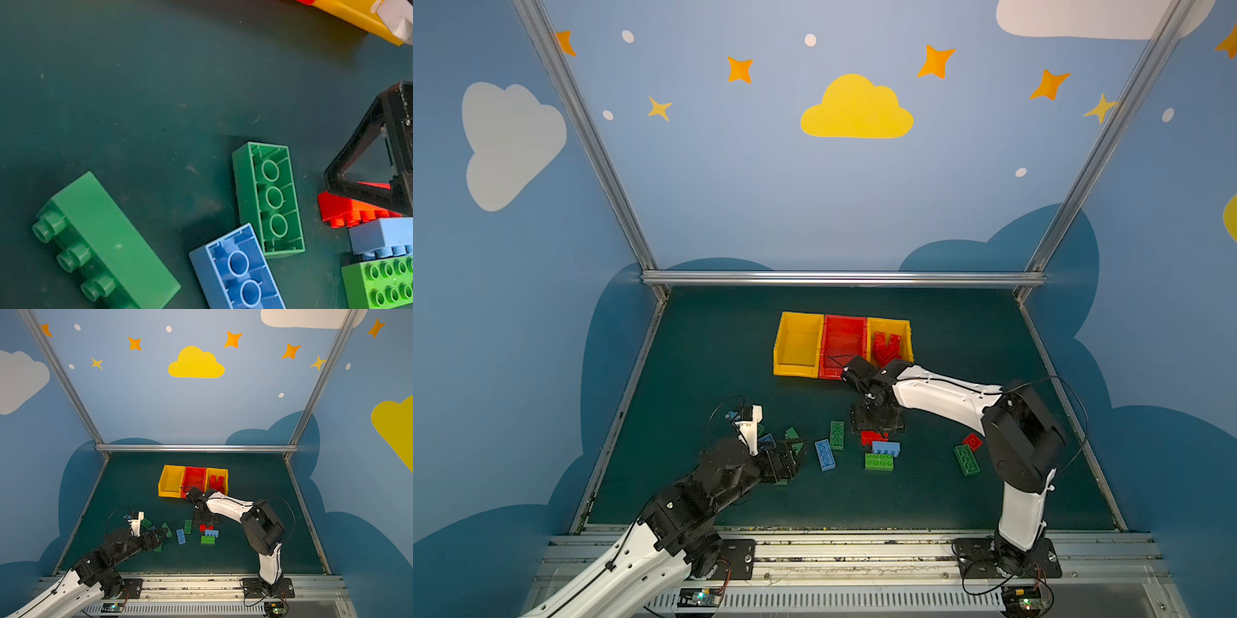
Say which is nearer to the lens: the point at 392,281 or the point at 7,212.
When the point at 392,281 and the point at 7,212 are compared by distance to the camera, the closer is the point at 7,212.
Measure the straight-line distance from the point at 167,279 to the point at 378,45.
As the crow flies, the point at 167,279 to the point at 378,45 is 12.3 inches.
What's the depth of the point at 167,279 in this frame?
From the viewpoint of this photo, the point at 167,279 is 7.8 inches away.
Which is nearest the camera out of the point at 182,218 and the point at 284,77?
Of the point at 182,218 and the point at 284,77, the one in front from the camera's view is the point at 182,218.
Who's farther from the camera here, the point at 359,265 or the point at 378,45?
When the point at 359,265 and the point at 378,45 are compared by camera distance, the farther is the point at 378,45.
